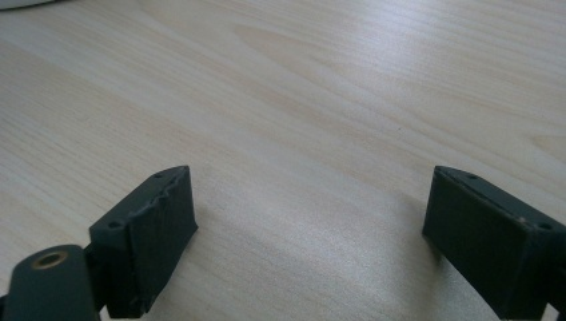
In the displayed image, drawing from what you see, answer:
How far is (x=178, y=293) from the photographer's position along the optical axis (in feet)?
0.306

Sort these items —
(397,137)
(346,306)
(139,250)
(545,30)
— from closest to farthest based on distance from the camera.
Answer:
1. (139,250)
2. (346,306)
3. (397,137)
4. (545,30)

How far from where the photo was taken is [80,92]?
5.21 inches

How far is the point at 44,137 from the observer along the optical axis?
121 millimetres

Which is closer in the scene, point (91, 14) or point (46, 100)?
point (46, 100)

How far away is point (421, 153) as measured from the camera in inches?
4.63

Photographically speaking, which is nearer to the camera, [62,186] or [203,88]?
[62,186]

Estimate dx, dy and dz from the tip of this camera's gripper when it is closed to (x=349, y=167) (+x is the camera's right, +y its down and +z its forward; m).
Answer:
(0.017, -0.004, 0.002)

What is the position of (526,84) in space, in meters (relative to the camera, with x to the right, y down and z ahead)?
(0.114, -0.035, 0.135)

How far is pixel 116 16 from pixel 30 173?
0.095 meters

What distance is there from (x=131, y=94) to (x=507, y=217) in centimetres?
14.3

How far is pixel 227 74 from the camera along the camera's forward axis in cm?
13.8

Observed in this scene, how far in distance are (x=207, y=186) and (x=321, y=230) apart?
0.045 m

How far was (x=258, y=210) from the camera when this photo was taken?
106 mm

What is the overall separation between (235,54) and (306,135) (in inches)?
2.30

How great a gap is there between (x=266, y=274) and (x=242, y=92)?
0.079m

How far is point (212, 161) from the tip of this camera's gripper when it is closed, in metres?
0.037

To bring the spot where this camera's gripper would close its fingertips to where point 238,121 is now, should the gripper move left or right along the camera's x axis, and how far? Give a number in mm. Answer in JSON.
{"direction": "left", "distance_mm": 28}

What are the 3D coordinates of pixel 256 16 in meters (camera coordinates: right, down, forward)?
(-0.014, -0.078, 0.157)

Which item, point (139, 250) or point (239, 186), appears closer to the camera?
point (139, 250)

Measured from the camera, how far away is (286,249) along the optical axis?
0.100 m

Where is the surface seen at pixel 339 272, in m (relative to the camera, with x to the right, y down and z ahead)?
(0.019, 0.037, 0.096)

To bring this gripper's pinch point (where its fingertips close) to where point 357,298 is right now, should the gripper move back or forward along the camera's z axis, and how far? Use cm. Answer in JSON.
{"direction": "back", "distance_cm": 2.0}

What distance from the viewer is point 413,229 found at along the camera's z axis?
0.338 feet

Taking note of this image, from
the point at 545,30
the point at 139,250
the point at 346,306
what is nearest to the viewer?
the point at 139,250

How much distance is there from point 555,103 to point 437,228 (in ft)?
0.338

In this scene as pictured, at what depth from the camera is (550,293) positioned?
58 millimetres
